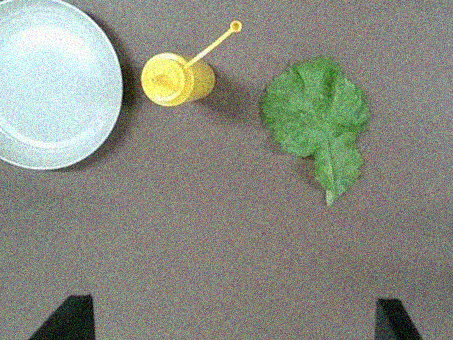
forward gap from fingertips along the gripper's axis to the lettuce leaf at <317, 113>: 39.0 cm.
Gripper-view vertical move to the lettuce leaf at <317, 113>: Up.
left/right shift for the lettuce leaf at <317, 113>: Right 6.8 cm.
